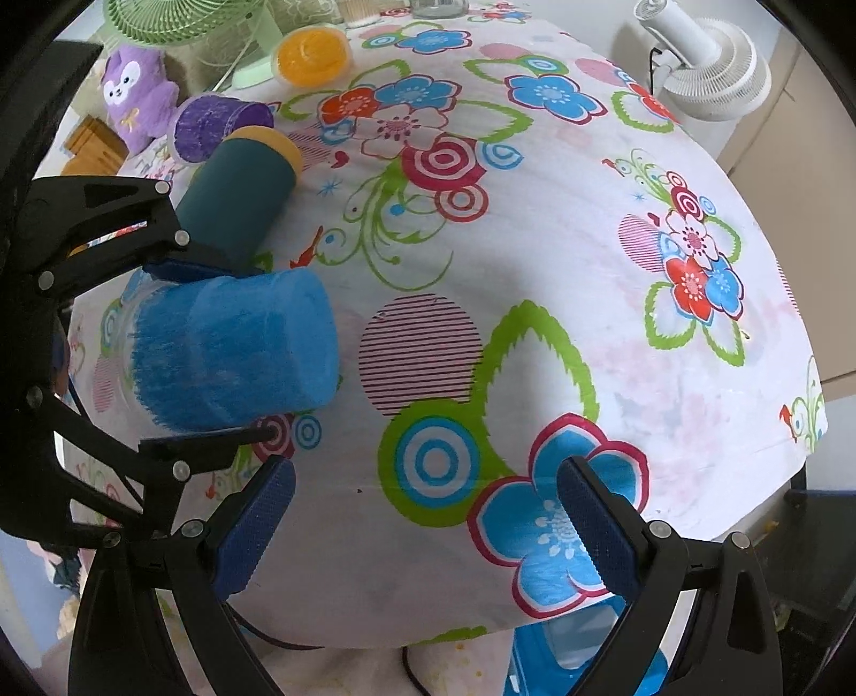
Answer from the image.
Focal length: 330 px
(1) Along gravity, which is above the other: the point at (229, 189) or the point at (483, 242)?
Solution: The point at (229, 189)
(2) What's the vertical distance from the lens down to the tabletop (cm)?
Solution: Roughly 14.6 cm
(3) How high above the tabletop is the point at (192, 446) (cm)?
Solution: Roughly 6.0 cm
